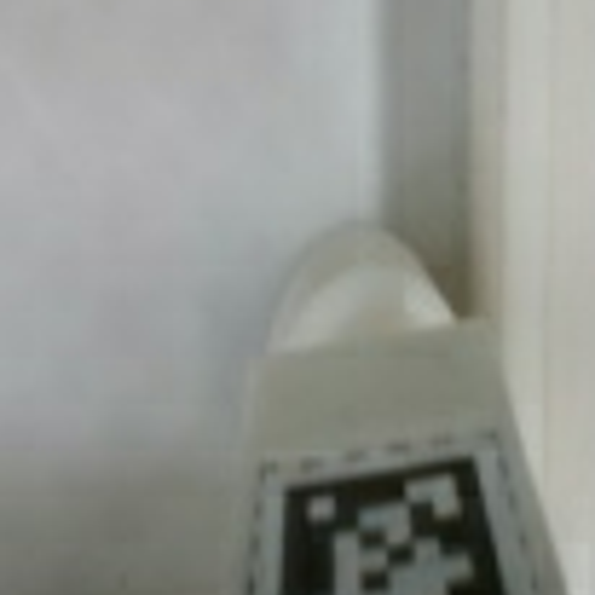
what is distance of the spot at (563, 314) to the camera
0.131 m
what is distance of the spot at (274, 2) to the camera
0.152 m
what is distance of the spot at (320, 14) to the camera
0.153 m
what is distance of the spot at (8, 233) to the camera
0.154 m
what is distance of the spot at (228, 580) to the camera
0.087 m
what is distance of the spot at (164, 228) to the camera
0.155 m
